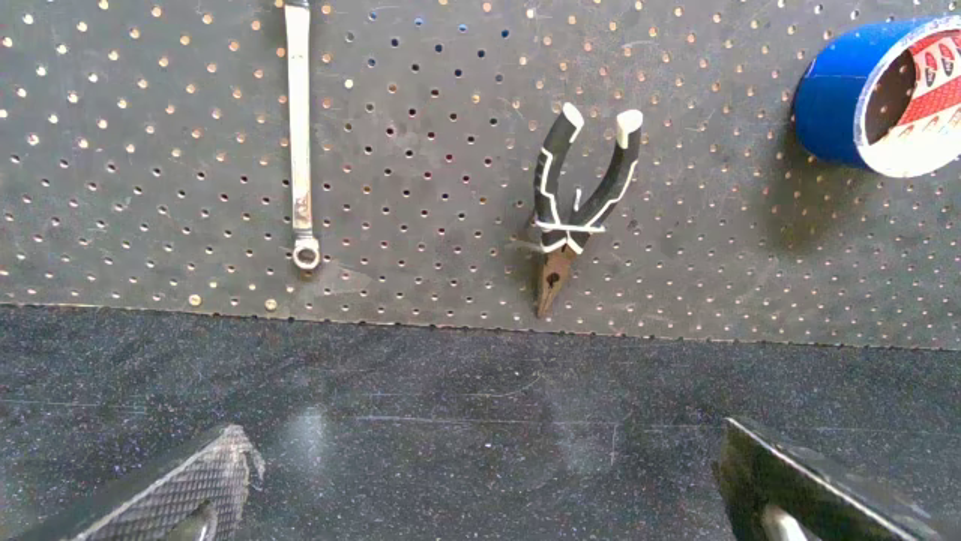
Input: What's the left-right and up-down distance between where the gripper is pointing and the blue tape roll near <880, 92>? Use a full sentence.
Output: The sideways and vertical offset from the gripper's axis to the blue tape roll near <880, 92> is 23.7 centimetres to the right and 4.0 centimetres up.
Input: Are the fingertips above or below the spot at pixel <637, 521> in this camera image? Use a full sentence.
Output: In the camera image, the fingertips are above the spot at pixel <637, 521>.
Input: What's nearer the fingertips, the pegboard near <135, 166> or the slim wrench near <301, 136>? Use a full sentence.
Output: Of the two candidates, the pegboard near <135, 166> and the slim wrench near <301, 136>, the one nearest the TCP is the slim wrench.
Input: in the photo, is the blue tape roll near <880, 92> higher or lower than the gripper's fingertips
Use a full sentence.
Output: In the photo, the blue tape roll near <880, 92> appears higher than the gripper's fingertips.
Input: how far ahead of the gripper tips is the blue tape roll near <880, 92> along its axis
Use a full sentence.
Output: Along the tool axis, the blue tape roll near <880, 92> sits beyond the tool tip by 26.2 centimetres.
